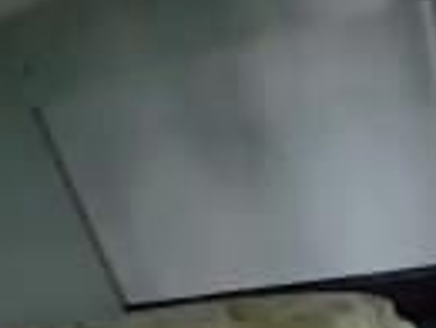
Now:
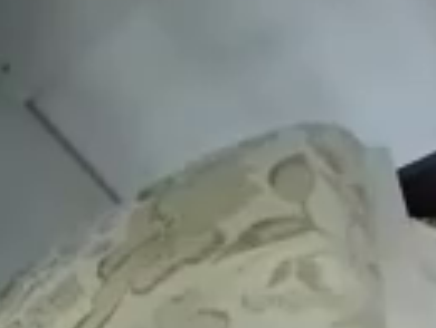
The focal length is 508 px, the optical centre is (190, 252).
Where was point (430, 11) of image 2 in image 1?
[423, 154]
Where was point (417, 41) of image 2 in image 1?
[403, 175]
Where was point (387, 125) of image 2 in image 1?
[353, 236]
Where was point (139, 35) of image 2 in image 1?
[165, 87]
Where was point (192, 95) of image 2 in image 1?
[193, 156]
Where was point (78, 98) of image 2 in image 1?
[86, 122]
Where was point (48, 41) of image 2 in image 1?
[78, 61]
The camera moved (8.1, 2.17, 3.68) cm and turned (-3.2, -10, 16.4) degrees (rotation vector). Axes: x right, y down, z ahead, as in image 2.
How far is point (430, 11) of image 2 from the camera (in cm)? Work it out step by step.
Same point in image 1: (423, 154)
Lens distortion: too large to triangulate
Depth by eye ≈ 54.9 cm
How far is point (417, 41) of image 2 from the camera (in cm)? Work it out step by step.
Same point in image 1: (403, 175)
Lens distortion: too large to triangulate
Depth by eye ≈ 57.7 cm
